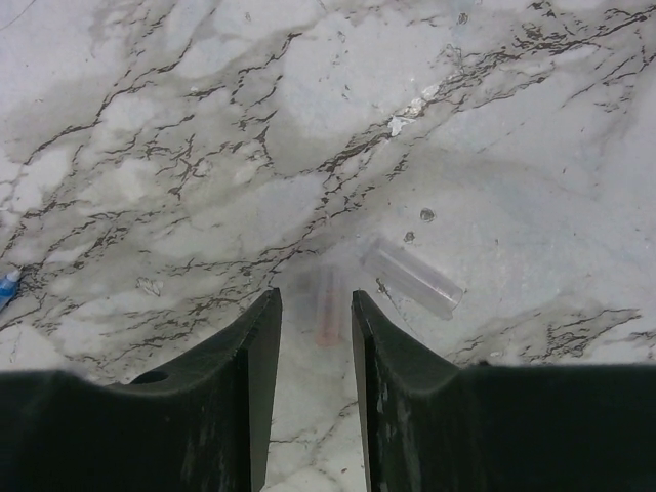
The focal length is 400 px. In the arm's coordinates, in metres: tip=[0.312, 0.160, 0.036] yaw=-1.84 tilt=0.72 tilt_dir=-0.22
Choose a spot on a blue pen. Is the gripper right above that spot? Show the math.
Blue pen: at (10, 281)
Going straight down, the gripper lands at: (320, 287)
Error right in the picture ≈ -0.129 m
Error up in the picture ≈ 0.007 m
Picture right, in the arm's axes = (cos(yaw), sin(yaw)) = (cos(-1.84), sin(-1.84)) = (-0.266, -0.964)
Picture up, in the arm's axes = (-sin(yaw), cos(yaw)) = (0.964, -0.266)
Move = error right · picture right + error up · picture up = -0.129 · (-0.266, -0.964) + 0.007 · (0.964, -0.266) = (0.041, 0.122) m
Target = tip + move = (0.312, 0.160) + (0.041, 0.122) = (0.353, 0.282) m
Distance to move = √(0.041² + 0.122²) = 0.129 m
Lined up (within 0.02 m)? 0.129 ≥ 0.02, so no
